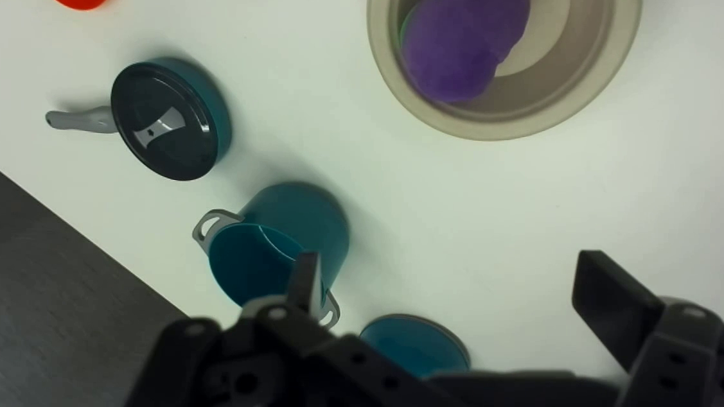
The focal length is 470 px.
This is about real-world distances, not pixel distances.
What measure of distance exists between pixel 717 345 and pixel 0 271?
90.4cm

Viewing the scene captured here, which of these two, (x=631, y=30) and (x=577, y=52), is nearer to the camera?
(x=631, y=30)

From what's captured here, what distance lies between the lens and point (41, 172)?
561mm

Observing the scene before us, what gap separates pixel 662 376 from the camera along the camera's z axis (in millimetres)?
87

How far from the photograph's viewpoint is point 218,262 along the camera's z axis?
42.9 centimetres

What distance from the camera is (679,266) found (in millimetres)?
372

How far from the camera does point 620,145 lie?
13.36 inches

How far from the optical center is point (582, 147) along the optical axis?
349mm

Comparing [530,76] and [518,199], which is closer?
[530,76]

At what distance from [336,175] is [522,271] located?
187mm

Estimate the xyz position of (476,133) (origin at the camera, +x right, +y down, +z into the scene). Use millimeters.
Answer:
(79, -48, 328)

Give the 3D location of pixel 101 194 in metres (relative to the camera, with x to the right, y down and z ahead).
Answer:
(-0.307, -0.011, 0.548)

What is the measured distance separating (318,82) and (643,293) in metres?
0.308

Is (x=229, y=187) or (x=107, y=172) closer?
(x=229, y=187)

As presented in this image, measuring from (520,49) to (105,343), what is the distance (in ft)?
2.525

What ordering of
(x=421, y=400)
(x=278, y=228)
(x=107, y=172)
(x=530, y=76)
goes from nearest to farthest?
1. (x=421, y=400)
2. (x=530, y=76)
3. (x=278, y=228)
4. (x=107, y=172)

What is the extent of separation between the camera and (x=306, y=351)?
0.311 feet

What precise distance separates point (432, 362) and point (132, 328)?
0.590m

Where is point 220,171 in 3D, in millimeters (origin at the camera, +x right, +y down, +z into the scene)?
(-142, -32, 470)

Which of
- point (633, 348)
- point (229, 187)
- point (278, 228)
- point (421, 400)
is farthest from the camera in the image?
point (229, 187)

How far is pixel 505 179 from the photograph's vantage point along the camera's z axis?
37.9 centimetres

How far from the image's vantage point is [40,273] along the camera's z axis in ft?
2.484

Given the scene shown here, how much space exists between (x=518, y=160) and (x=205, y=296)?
0.417m
